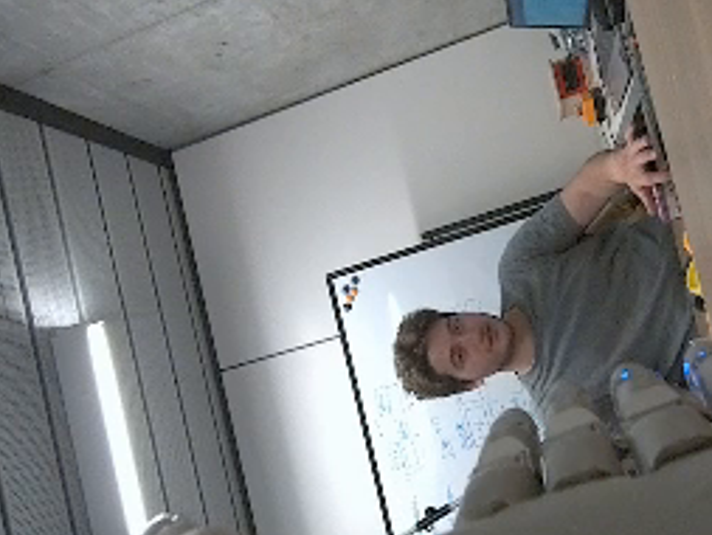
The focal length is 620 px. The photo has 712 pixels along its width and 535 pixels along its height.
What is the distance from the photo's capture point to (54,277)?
2206 mm

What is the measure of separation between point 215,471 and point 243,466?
0.576 ft

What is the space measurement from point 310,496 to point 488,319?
177.0cm

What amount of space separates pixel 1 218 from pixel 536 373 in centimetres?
168.5

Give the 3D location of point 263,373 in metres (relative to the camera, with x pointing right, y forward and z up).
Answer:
(-0.404, 2.863, -0.451)

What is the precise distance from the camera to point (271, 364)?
2.846m

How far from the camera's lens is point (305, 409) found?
9.172ft

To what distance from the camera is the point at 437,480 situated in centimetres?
225.8

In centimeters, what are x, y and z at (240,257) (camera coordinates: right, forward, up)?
(-49.9, 288.9, 2.8)

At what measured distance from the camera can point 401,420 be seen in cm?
230.6

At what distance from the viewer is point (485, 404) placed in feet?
7.244

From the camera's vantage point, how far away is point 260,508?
9.328ft

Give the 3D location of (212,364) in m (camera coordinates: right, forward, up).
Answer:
(-0.642, 2.933, -0.423)

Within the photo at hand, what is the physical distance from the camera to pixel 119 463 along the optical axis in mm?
2053

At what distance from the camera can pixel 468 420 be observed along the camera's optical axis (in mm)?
2226
